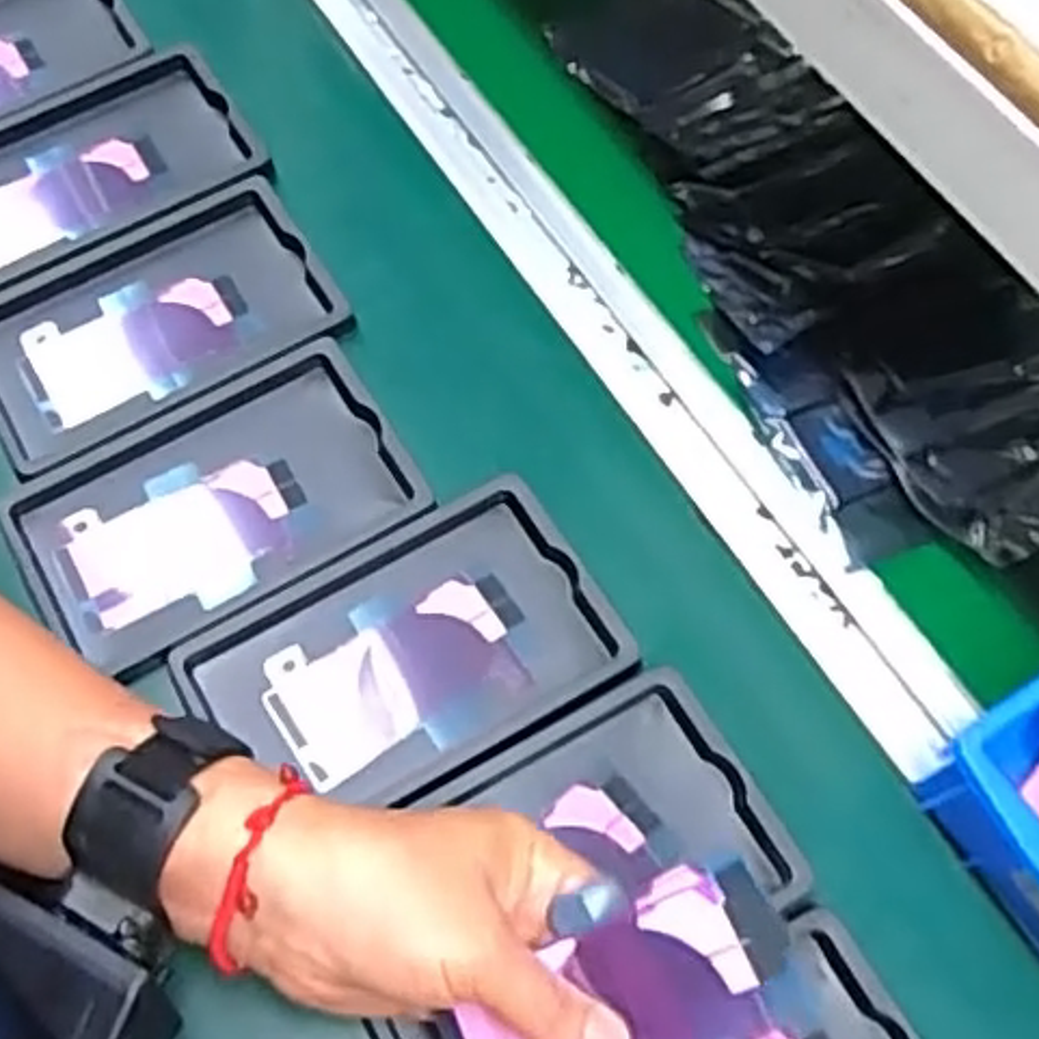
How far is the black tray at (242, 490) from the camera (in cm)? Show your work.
Endpoints: (34, 602), (380, 410)
True span ~ 16.4 cm
Span in the image = sqrt((380 - 34)**2 + (602 - 410)**2) = 396 px
Focal length ~ 1240 px
Depth = focal length * true span / span in the image = 1240 * 16.4 / 396 = 51.4 cm
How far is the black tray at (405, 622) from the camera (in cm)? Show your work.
Endpoints: (249, 745), (581, 563)
True span ~ 14.6 cm
Span in the image = sqrt((581 - 249)**2 + (745 - 563)**2) = 379 px
Depth = focal length * true span / span in the image = 1240 * 14.6 / 379 = 47.8 cm
